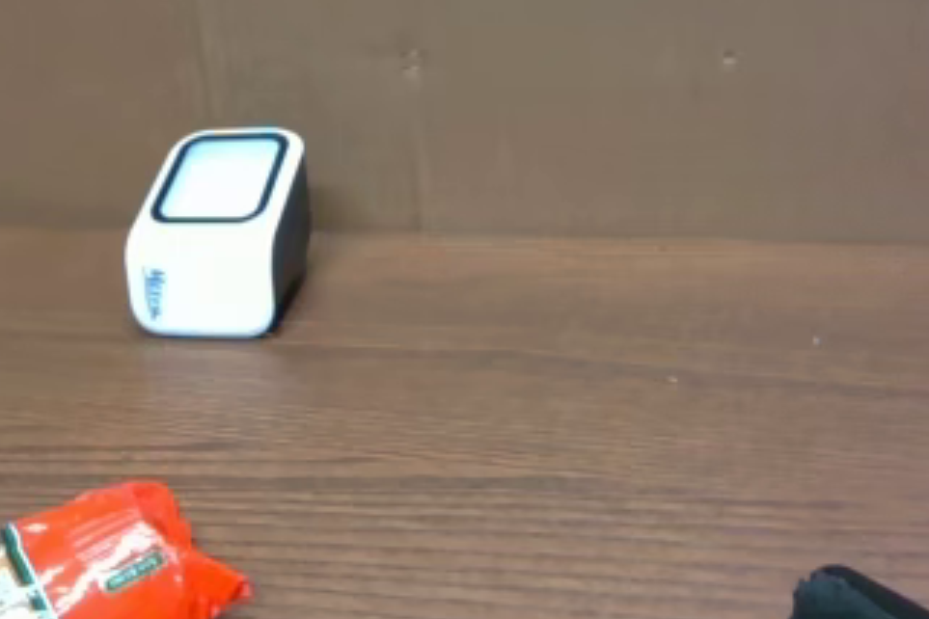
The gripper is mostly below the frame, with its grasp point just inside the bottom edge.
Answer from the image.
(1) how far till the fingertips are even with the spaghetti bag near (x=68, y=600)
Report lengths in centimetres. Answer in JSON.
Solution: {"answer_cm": 16.9}
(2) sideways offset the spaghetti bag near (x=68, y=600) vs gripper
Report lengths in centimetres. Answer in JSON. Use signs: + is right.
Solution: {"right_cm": -9.5}
